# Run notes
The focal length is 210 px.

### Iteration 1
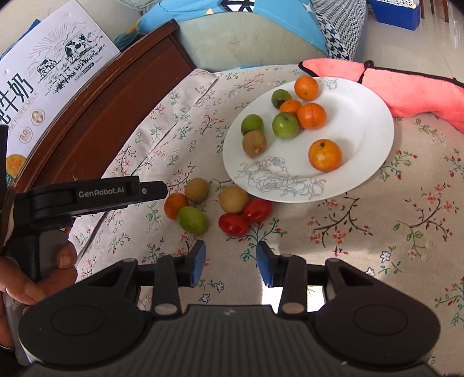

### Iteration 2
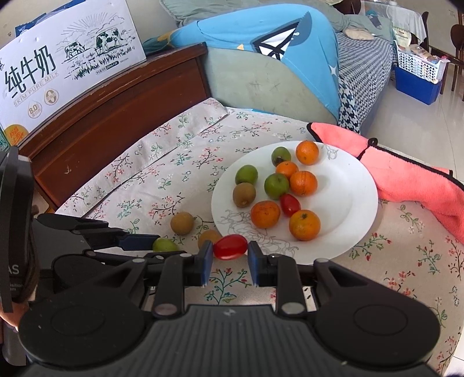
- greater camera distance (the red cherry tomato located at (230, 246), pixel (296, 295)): red cherry tomato located at (230, 246)
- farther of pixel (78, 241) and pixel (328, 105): pixel (328, 105)
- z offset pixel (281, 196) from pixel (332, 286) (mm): 175
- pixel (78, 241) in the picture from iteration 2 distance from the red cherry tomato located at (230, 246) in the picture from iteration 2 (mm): 126
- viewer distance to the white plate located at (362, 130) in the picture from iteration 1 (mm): 188
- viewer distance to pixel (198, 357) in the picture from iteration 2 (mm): 39
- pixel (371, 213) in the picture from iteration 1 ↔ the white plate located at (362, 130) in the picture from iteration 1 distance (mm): 92
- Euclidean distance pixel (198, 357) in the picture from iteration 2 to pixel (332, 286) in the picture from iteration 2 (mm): 50
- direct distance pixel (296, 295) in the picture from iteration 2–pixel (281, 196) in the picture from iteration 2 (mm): 182
